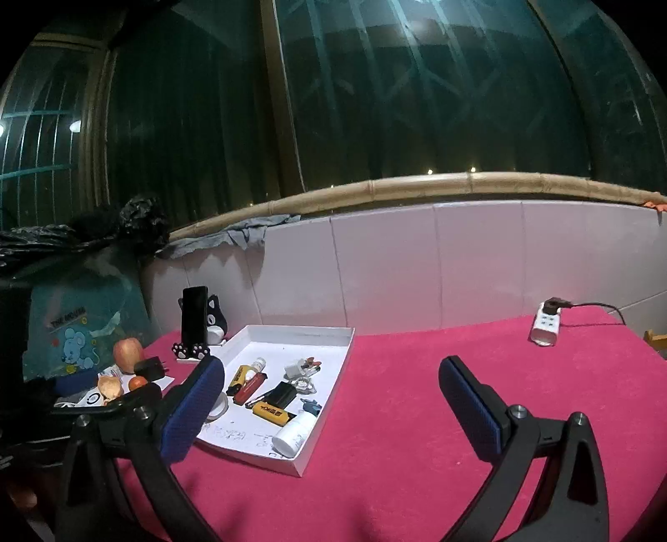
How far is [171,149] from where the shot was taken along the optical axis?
2.290ft

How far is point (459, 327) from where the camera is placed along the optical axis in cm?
48.2

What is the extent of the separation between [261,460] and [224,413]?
142 mm

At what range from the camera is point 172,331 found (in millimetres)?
663

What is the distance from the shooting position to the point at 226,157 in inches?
26.52

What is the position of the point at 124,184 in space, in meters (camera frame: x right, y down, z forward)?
(-0.899, -0.421, 0.783)

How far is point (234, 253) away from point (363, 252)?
11.10 inches

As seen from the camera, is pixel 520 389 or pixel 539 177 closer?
pixel 520 389

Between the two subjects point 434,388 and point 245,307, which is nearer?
point 434,388

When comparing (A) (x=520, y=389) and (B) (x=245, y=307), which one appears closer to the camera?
(A) (x=520, y=389)

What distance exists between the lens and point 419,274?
47.6 cm

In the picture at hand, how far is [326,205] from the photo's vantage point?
0.51 metres

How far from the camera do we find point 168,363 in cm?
49.1

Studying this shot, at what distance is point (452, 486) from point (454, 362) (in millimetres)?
211

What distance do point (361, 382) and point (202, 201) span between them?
0.72 meters

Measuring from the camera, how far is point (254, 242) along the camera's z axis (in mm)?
497

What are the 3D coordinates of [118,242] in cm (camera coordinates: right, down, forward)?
(-56.7, -10.3, 50.5)

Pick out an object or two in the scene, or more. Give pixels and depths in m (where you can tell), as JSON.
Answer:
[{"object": "white power strip", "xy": [546, 327], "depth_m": 0.338}, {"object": "white shallow tray", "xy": [342, 355]}, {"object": "white bottle", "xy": [294, 432], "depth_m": 0.265}]
